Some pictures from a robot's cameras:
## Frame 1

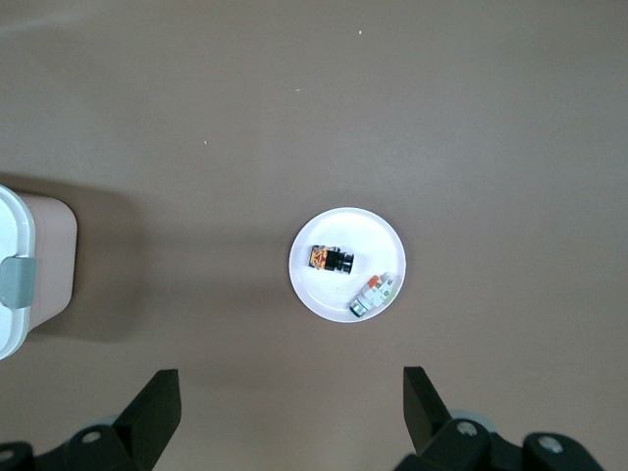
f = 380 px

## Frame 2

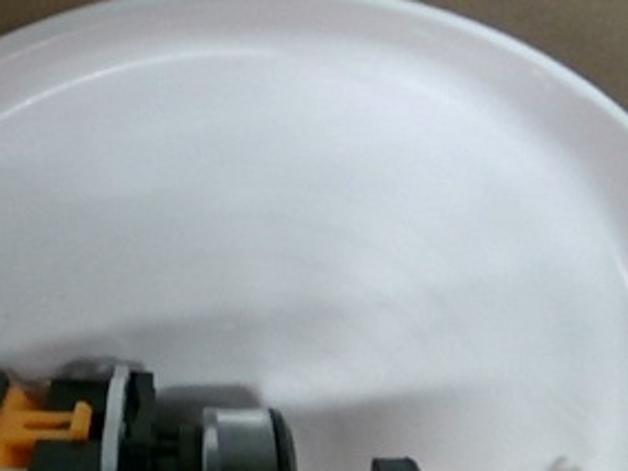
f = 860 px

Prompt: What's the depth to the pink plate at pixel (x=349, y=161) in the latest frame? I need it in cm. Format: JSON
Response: {"estimate_cm": 14.9}

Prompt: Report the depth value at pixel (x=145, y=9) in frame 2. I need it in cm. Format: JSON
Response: {"estimate_cm": 12.4}

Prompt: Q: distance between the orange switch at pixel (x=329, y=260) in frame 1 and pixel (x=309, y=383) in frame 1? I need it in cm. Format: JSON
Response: {"estimate_cm": 22.2}

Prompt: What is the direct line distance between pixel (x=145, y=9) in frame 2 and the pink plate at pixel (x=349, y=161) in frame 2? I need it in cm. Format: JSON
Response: {"estimate_cm": 4.5}

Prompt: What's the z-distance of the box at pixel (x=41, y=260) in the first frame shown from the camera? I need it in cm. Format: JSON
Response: {"estimate_cm": 51.6}

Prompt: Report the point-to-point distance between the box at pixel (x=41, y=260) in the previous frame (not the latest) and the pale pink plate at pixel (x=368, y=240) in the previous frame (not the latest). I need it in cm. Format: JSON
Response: {"estimate_cm": 47.3}

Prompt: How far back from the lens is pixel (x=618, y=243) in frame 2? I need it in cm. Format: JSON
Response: {"estimate_cm": 16.2}

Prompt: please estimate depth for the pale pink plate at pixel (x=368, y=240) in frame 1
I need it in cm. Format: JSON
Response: {"estimate_cm": 61.4}

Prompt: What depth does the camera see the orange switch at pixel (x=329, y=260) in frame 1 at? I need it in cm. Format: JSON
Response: {"estimate_cm": 59.1}

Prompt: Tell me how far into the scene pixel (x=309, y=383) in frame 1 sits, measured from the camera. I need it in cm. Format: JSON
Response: {"estimate_cm": 64.4}

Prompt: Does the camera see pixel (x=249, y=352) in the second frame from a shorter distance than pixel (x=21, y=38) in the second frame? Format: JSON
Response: {"estimate": false}

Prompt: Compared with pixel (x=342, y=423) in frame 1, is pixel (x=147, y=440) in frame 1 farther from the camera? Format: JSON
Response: {"estimate": false}

